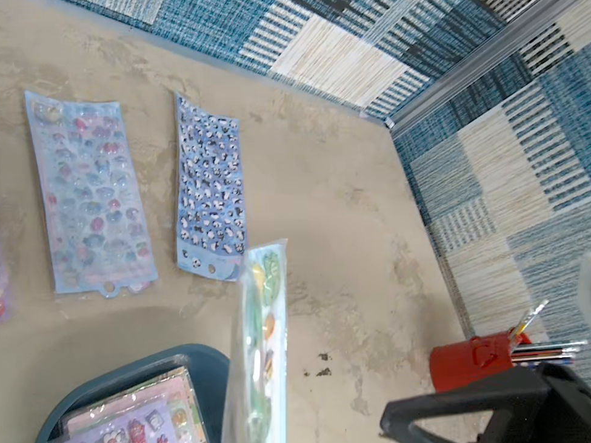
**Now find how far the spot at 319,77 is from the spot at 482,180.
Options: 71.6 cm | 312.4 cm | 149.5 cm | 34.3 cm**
34.3 cm

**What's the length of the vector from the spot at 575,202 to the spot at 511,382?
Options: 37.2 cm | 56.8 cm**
56.8 cm

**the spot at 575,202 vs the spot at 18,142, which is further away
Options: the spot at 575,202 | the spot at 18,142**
the spot at 575,202

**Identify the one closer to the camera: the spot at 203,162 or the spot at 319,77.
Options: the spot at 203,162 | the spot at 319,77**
the spot at 203,162

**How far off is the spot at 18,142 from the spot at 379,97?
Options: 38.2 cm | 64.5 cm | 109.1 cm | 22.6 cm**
64.5 cm

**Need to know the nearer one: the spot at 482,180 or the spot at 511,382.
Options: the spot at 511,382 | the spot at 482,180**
the spot at 511,382

